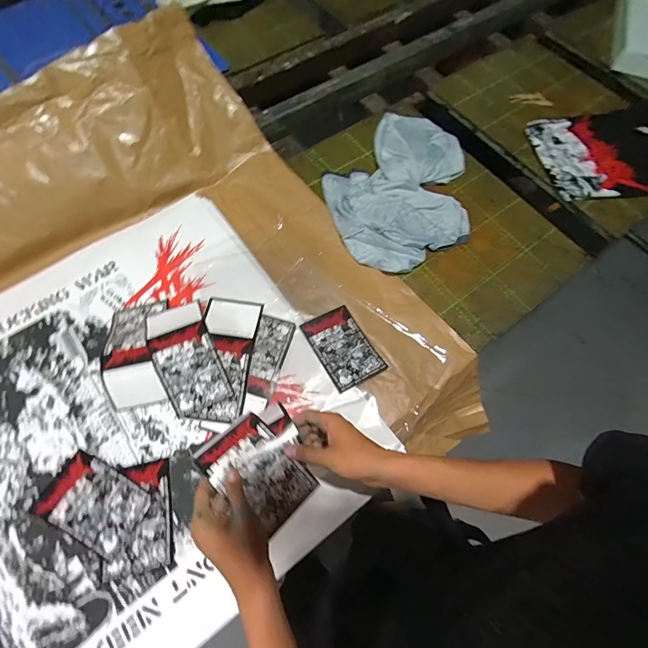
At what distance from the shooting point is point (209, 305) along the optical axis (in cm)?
64.8

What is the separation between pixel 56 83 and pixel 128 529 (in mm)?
731

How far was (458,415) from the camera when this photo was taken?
2.365ft

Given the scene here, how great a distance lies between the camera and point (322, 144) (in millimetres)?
836

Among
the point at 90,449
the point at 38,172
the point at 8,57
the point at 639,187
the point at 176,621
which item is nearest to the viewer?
the point at 176,621

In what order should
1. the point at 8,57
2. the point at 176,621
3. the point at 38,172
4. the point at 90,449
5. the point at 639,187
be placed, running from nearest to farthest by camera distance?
1. the point at 176,621
2. the point at 90,449
3. the point at 38,172
4. the point at 639,187
5. the point at 8,57

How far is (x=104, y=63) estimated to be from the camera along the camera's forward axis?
625mm

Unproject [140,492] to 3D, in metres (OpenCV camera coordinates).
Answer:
(-0.271, 0.248, 0.527)

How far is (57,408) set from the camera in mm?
570

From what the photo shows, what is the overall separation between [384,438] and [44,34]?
132.0 centimetres

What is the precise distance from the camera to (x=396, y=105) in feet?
2.95

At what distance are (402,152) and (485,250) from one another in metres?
0.27

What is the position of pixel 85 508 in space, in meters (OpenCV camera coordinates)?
(-0.346, 0.267, 0.517)

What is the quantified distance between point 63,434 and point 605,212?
3.667 feet

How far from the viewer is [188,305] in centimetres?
64.3

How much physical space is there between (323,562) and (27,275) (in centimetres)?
71.9

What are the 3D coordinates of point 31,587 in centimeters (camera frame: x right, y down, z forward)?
(-39.3, 35.3, 47.8)

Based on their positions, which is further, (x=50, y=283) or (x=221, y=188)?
(x=221, y=188)

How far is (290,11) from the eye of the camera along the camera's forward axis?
1.18m

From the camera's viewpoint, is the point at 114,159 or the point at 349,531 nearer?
the point at 349,531

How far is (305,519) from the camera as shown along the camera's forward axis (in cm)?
51.4

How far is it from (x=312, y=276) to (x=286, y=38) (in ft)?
3.45

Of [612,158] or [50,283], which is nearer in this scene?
[50,283]
